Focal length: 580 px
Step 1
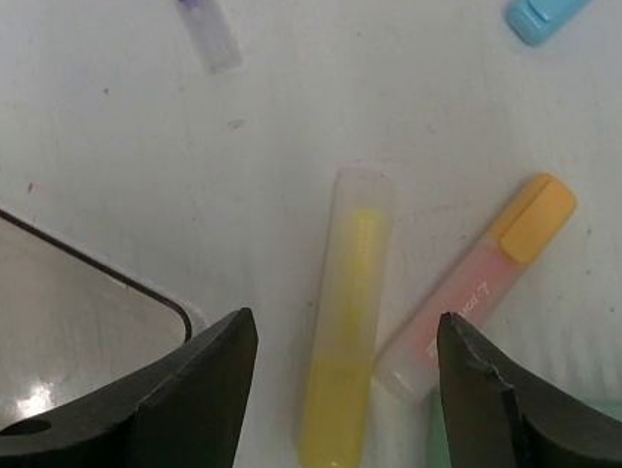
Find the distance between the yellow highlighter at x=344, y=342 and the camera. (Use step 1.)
22.1cm.
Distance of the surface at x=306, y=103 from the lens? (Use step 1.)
24.8cm.
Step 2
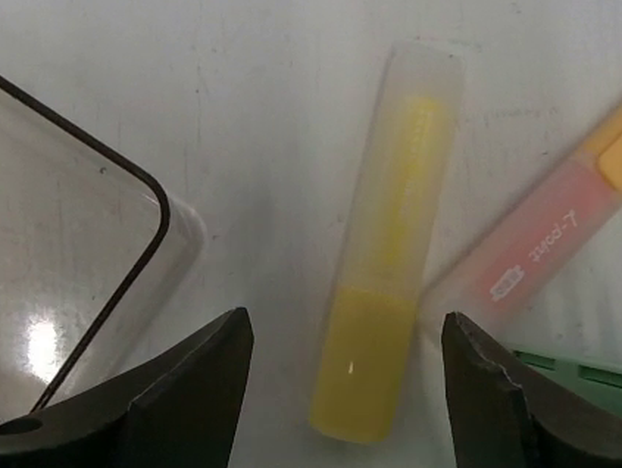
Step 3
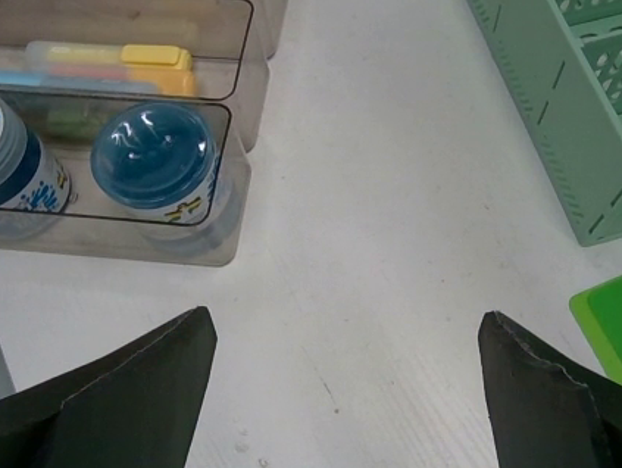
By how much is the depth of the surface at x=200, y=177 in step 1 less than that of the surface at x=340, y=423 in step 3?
7.5cm.
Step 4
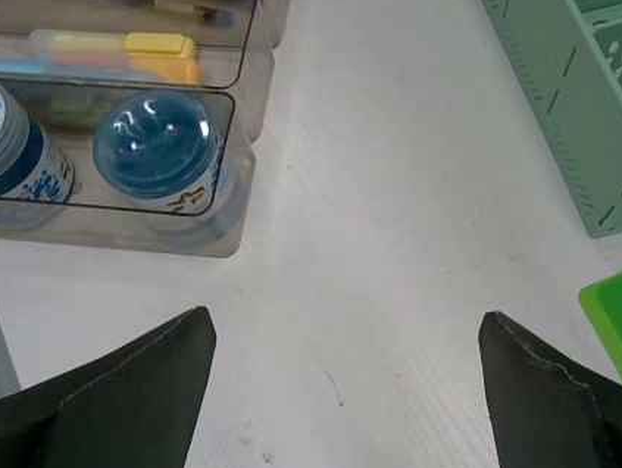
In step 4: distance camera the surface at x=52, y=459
7.8cm.
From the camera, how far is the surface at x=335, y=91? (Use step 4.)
39.7cm.
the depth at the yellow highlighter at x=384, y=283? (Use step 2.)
16.8cm.
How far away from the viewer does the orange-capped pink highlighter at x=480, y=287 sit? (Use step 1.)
22.9cm.
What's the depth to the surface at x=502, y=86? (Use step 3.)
39.4cm.
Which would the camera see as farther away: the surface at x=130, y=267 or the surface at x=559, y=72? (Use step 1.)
The surface at x=559, y=72.
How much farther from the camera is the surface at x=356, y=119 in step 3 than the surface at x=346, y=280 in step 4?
5.4cm.
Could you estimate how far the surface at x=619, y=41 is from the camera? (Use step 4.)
30.3cm.
